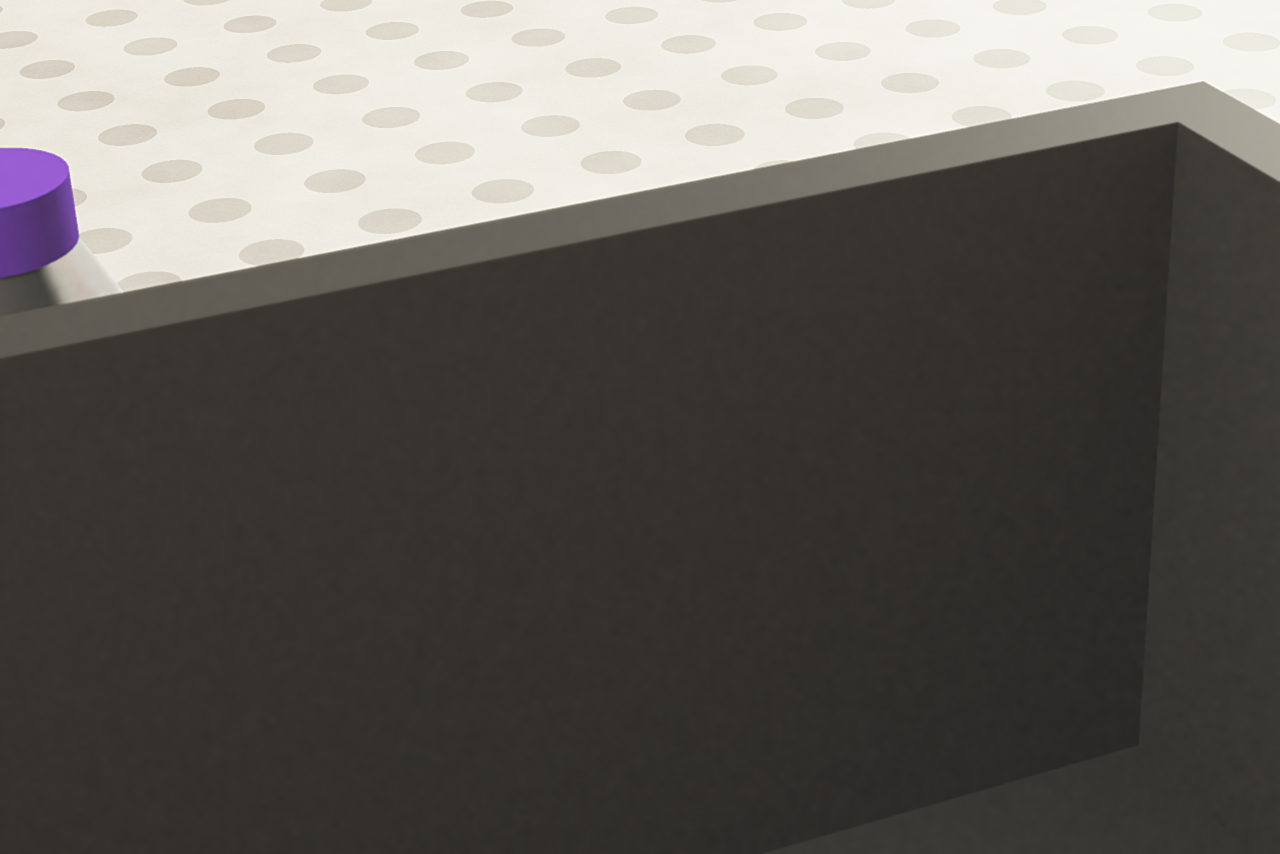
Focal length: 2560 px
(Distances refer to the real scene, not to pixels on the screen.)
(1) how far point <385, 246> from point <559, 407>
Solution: 3.5 centimeters.
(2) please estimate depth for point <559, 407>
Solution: 37.5 centimeters.
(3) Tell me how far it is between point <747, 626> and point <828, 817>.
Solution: 4.4 centimeters.
